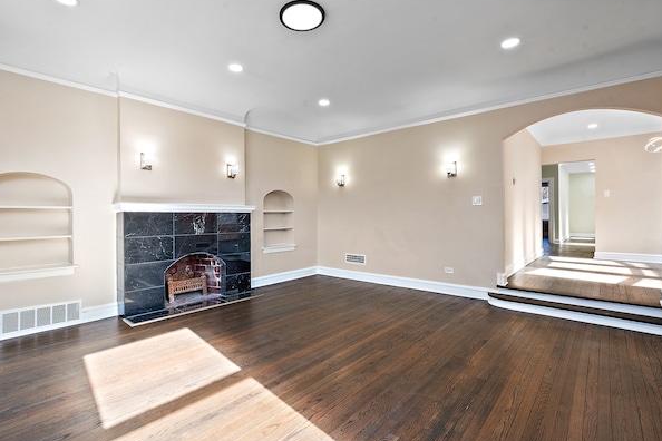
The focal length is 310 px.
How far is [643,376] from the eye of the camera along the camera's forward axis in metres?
2.60

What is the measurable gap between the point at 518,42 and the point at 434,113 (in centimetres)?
205

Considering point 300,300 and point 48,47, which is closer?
point 48,47

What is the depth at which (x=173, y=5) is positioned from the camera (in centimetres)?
246

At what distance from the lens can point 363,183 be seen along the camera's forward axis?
6227 millimetres

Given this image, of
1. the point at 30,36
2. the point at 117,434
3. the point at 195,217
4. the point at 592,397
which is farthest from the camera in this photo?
the point at 195,217

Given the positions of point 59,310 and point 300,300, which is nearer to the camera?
point 59,310

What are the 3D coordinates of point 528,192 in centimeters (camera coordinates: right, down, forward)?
(425, -61, 682)

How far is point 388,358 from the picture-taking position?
293cm

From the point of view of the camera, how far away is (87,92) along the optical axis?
12.6 ft

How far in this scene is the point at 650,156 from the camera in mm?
6669

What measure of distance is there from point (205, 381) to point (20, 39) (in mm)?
3651

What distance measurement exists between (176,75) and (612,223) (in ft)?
29.7

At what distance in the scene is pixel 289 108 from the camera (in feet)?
16.1

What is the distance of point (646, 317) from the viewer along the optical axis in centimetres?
353

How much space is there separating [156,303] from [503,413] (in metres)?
4.11

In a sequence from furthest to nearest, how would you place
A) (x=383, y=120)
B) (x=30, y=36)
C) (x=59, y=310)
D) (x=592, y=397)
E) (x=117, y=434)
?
(x=383, y=120) → (x=59, y=310) → (x=30, y=36) → (x=592, y=397) → (x=117, y=434)

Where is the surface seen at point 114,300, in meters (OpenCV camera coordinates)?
(-2.92, 1.07, 4.06)

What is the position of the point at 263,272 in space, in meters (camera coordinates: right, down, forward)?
(-1.29, 0.99, 5.84)

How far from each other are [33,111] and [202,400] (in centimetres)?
379

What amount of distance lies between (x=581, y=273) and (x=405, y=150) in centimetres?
376

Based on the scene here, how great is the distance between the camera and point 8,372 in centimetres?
257

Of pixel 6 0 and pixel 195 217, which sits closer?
pixel 6 0
